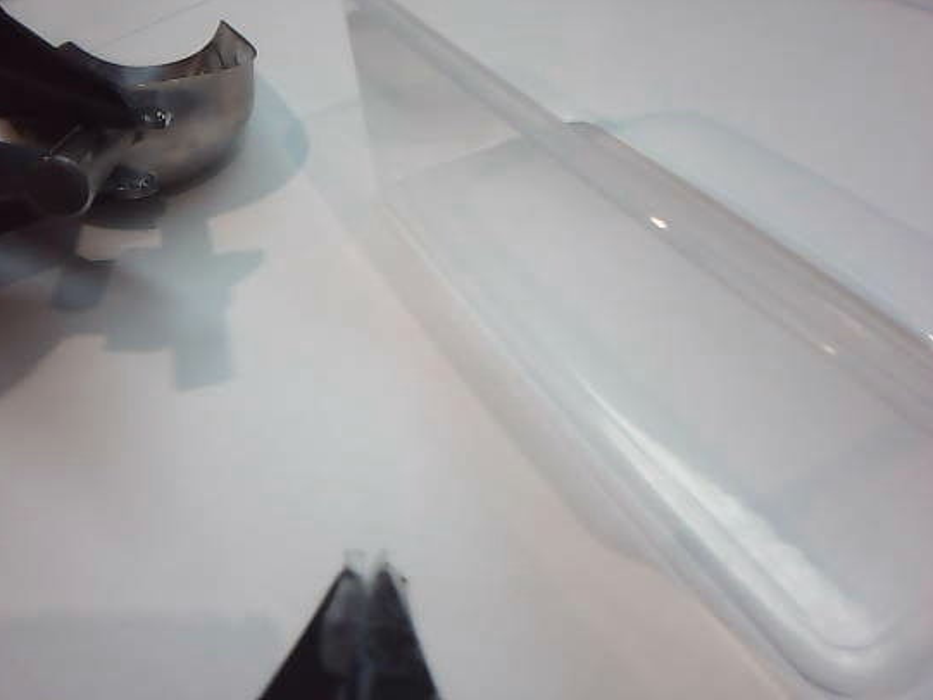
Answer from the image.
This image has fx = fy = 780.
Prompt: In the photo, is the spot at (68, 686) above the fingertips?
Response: No.

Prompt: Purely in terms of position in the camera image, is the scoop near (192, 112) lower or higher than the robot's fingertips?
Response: Higher.

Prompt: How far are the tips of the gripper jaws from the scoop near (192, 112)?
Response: Around 11 inches.

